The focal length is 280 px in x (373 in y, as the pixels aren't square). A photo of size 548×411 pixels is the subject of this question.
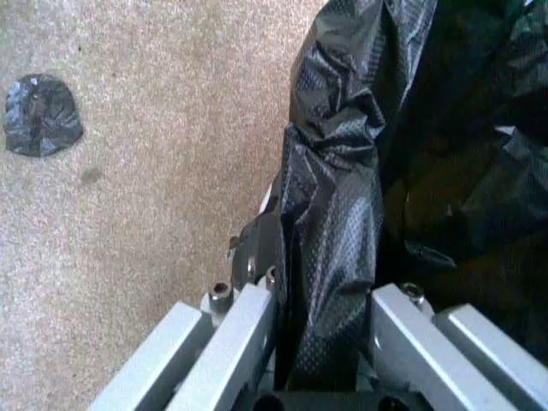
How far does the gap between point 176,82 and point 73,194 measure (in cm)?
14.0

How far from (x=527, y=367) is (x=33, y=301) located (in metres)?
0.352

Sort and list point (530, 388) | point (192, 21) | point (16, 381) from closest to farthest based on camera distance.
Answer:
point (530, 388), point (16, 381), point (192, 21)

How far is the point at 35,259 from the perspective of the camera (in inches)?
10.46

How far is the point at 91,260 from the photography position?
0.279 metres

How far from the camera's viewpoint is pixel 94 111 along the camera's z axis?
11.39 inches

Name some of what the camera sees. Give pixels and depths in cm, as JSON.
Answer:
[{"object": "bag", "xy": [330, 223], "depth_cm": 8.5}, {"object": "black plastic scrap", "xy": [41, 116], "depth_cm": 27.4}]

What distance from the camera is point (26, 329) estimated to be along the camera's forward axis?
26.0 cm

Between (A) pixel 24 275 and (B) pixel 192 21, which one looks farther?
(B) pixel 192 21

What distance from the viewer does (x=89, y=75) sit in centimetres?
29.0

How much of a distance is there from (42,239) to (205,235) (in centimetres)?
15.6

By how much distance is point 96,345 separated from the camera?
275mm

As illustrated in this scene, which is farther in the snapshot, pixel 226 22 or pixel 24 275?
pixel 226 22

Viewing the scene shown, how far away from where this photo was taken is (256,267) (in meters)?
0.109

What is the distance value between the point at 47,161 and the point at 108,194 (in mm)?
60

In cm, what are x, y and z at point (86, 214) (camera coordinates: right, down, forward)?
(-18.9, 0.5, 28.1)

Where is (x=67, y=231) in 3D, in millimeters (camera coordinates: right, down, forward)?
(-205, 18, 275)

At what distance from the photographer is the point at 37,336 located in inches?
10.30
